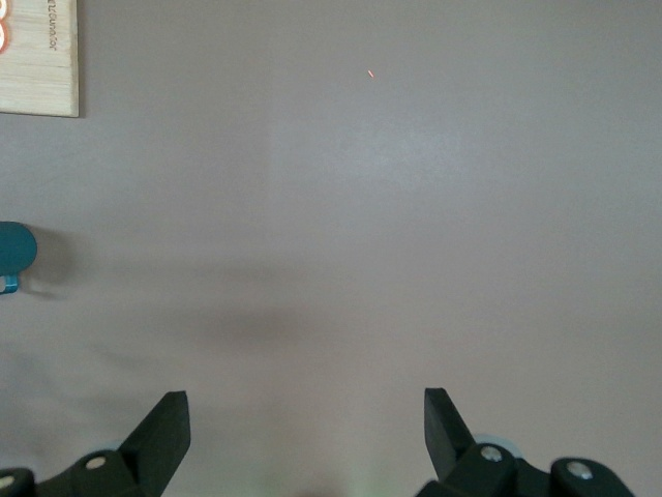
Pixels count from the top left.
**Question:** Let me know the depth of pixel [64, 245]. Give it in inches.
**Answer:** Pixel [64, 245] sits about 23 in away.

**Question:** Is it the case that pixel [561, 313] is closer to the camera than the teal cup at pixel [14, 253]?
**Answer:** No.

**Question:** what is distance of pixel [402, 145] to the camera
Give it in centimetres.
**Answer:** 59 cm.

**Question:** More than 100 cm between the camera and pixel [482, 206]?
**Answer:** No.

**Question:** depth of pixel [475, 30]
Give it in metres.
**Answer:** Its depth is about 0.57 m.

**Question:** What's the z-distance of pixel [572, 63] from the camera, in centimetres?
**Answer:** Depth: 58 cm.

